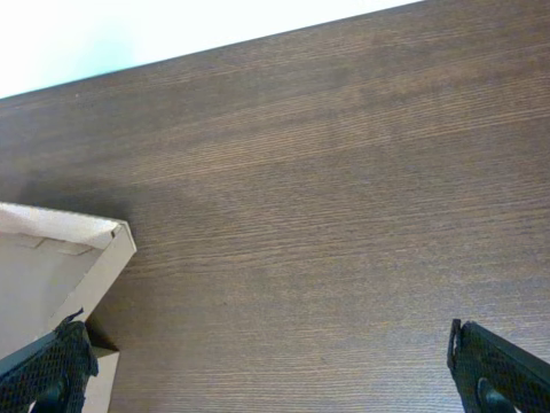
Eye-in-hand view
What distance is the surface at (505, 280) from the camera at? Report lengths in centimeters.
32.0 centimeters
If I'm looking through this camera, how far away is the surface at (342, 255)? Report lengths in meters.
0.354 meters
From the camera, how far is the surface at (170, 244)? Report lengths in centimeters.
39.4 centimeters
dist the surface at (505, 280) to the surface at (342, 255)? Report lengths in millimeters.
142 millimeters
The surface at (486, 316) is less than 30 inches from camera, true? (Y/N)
Y
